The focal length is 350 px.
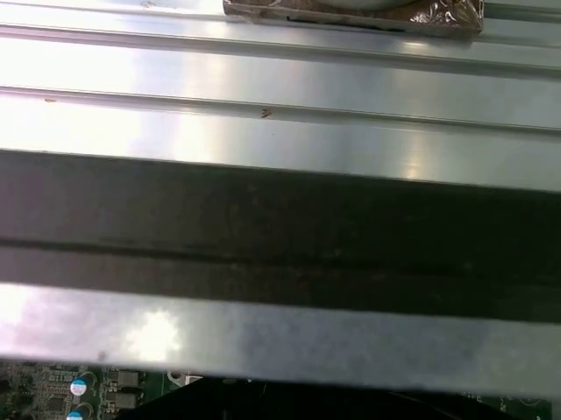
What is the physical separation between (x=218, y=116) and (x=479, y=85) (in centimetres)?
16.3

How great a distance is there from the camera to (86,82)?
212 mm

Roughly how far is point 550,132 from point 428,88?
80 mm

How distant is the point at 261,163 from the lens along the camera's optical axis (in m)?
0.210

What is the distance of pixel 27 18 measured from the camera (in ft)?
0.703

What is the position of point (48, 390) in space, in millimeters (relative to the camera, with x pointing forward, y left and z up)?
(172, 115, -89)

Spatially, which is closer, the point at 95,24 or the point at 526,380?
the point at 526,380

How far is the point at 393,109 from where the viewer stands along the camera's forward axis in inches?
8.39

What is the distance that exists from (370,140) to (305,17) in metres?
0.086

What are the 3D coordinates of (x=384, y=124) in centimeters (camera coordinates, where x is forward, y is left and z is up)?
(21.3, -6.5, 5.5)

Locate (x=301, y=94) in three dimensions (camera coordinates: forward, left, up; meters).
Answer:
(0.214, -0.015, 0.073)

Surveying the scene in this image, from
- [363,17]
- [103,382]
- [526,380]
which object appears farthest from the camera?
[363,17]

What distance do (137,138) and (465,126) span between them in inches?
7.93

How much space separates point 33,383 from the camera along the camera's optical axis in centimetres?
17.2

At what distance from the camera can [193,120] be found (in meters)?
0.213

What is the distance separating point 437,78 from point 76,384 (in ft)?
0.858

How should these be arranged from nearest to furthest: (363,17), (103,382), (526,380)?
(526,380)
(103,382)
(363,17)

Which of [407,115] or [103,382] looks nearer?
[103,382]

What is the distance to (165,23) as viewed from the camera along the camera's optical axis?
21.7cm

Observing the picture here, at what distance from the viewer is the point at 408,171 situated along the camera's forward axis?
0.210 meters

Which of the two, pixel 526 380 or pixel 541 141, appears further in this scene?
pixel 541 141

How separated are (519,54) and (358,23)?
10.4cm

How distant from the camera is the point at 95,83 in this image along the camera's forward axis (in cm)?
21.2
